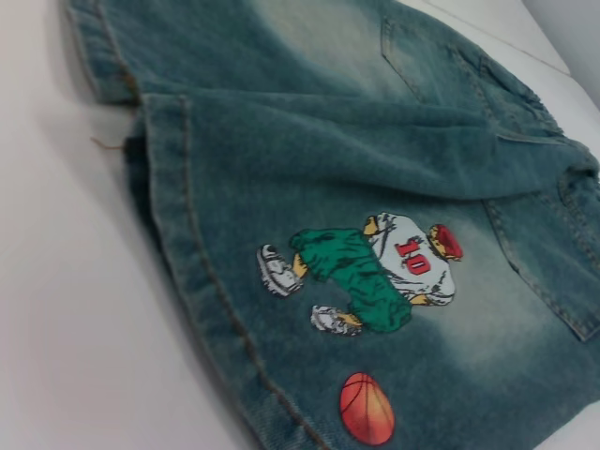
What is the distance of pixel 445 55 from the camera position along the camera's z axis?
50.9 cm

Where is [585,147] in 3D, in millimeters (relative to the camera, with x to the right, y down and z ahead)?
(264, -73, 522)

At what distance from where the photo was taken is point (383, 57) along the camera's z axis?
43.2cm

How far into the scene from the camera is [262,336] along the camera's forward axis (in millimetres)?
207

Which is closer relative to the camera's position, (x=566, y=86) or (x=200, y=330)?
(x=200, y=330)

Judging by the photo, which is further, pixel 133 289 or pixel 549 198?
pixel 549 198

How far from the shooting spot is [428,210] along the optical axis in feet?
1.13

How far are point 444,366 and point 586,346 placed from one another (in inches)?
5.99

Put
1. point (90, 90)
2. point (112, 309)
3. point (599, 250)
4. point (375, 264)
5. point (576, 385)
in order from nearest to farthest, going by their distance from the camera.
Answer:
point (112, 309)
point (90, 90)
point (375, 264)
point (576, 385)
point (599, 250)

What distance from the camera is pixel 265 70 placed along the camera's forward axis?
1.051 ft

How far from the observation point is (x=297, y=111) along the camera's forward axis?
27.4cm

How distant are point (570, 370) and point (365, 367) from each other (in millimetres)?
171

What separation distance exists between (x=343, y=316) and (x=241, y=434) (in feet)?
0.24

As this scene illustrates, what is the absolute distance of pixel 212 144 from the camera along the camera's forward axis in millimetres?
225

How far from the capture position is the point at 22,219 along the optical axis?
0.589 ft

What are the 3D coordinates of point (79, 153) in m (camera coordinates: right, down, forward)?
(-0.078, -0.027, 0.208)

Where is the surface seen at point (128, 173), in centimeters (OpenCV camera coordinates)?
(-6.2, -2.1, 21.7)

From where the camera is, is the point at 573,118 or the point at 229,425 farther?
the point at 573,118

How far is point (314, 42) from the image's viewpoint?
0.38 m

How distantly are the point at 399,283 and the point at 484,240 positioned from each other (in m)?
0.11

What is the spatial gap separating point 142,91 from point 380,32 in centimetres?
27.4

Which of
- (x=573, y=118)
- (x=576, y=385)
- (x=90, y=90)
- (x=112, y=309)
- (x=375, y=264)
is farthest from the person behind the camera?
(x=573, y=118)

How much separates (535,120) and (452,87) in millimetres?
119
